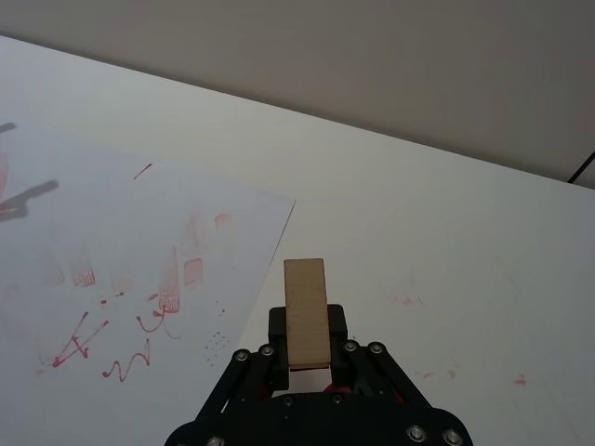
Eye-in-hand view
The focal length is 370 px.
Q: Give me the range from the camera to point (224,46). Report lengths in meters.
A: 0.360 m
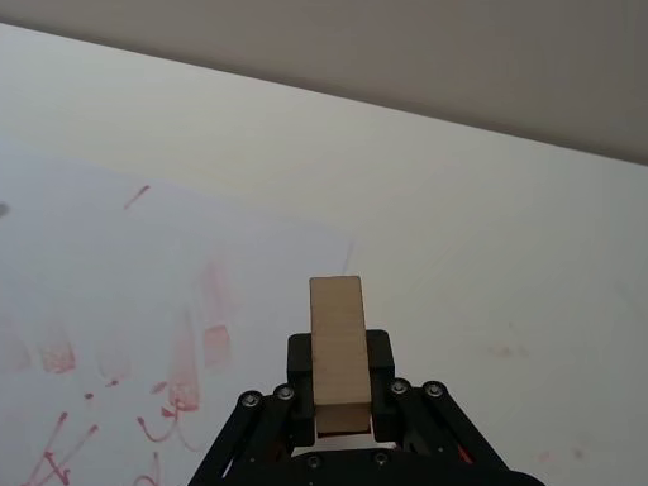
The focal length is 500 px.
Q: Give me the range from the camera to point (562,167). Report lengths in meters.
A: 0.323 m
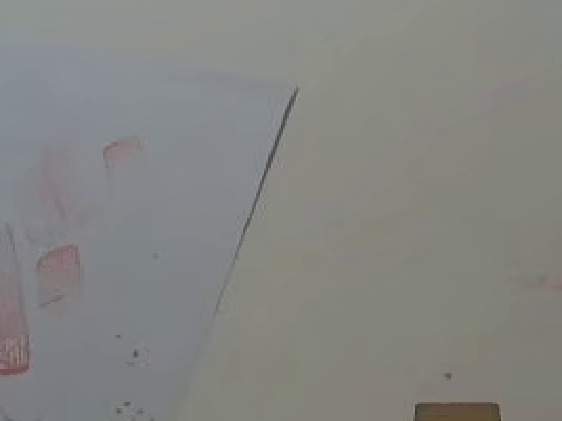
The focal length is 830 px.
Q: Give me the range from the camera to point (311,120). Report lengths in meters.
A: 0.284 m
